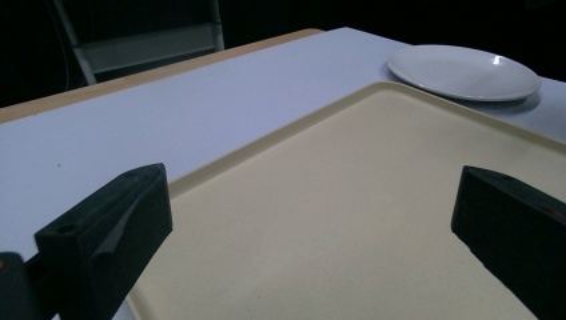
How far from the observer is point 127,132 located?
32.2 centimetres

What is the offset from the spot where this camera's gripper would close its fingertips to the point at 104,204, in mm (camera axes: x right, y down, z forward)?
(-48, 2, -51)

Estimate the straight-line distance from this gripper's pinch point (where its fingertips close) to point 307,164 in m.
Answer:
0.166

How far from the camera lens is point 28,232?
21.6 cm

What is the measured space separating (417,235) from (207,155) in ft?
0.658

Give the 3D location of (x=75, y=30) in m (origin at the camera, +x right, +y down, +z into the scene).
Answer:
(-1.005, -0.631, 1.389)

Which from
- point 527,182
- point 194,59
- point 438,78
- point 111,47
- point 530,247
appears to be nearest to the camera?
point 530,247

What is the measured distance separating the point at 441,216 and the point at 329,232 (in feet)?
0.306

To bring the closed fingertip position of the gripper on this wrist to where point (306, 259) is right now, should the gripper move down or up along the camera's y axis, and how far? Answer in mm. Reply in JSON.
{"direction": "down", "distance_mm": 61}

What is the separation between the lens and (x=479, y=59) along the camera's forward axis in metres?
0.462

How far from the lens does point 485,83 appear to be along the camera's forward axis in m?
0.411

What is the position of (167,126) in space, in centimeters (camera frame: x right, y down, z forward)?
(-13.3, -3.9, 33.2)

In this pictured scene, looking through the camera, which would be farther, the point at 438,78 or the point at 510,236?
the point at 438,78

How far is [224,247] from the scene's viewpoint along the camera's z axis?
207mm

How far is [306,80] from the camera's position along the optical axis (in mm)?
434

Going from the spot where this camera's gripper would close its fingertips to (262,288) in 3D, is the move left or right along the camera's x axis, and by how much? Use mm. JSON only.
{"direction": "left", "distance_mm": 23}

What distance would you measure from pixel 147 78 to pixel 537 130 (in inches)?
21.75

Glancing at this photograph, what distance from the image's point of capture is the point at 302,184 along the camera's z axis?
0.847 ft

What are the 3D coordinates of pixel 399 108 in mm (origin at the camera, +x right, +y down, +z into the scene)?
(146, -65, 362)

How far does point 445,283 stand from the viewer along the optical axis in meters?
0.187

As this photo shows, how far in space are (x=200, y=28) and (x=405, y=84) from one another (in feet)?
5.557

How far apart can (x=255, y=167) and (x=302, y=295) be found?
0.129 metres

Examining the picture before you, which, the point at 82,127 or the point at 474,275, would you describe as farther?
the point at 82,127

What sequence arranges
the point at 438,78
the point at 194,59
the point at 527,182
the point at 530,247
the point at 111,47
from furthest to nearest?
the point at 111,47
the point at 194,59
the point at 438,78
the point at 527,182
the point at 530,247

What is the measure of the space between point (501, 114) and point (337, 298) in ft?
1.086

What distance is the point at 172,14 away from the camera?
1.642 m

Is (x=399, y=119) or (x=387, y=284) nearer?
(x=387, y=284)
